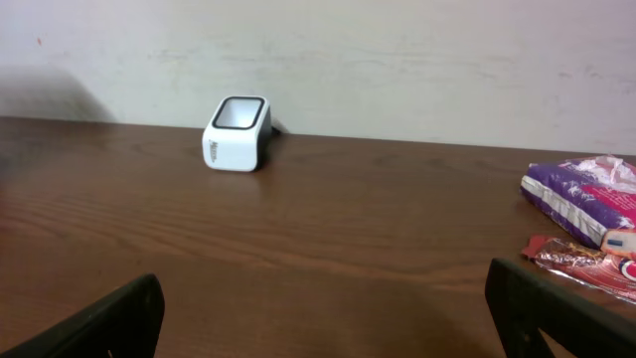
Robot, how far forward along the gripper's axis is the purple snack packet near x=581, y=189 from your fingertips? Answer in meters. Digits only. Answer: 0.251
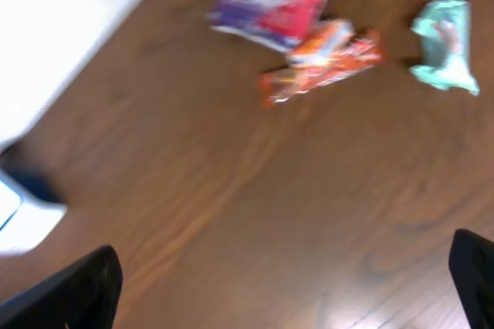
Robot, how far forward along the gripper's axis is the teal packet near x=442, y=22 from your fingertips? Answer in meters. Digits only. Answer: 0.374
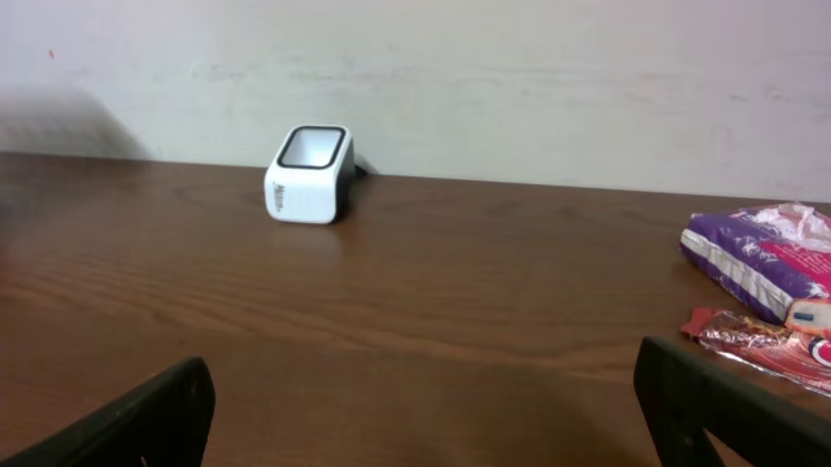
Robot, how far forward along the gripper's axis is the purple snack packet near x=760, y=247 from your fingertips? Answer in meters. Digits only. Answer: 0.251
